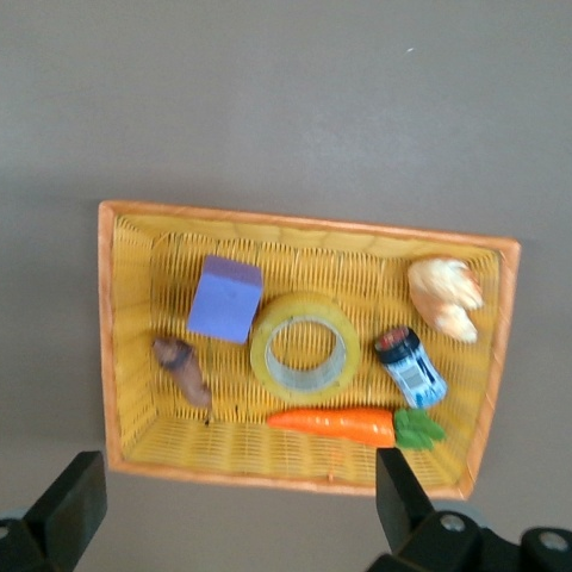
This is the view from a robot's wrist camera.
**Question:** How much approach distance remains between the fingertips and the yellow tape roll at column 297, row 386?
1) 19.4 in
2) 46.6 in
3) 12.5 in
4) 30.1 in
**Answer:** 3)

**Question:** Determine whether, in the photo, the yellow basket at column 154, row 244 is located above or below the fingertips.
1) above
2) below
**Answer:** 1)

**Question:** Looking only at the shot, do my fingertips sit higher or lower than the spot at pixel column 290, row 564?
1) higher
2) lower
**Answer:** 1)

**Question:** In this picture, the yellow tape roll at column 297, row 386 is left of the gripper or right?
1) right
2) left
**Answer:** 1)

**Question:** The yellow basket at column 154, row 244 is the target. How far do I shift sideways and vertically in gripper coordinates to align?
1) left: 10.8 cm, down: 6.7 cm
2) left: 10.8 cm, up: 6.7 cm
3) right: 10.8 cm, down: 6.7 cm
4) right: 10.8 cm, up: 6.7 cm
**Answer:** 2)

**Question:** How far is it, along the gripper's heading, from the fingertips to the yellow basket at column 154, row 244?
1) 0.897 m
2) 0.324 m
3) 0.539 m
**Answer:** 2)

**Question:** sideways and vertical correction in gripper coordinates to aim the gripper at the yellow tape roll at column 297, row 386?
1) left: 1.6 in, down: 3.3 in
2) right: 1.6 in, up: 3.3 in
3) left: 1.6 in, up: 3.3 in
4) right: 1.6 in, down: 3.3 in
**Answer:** 4)

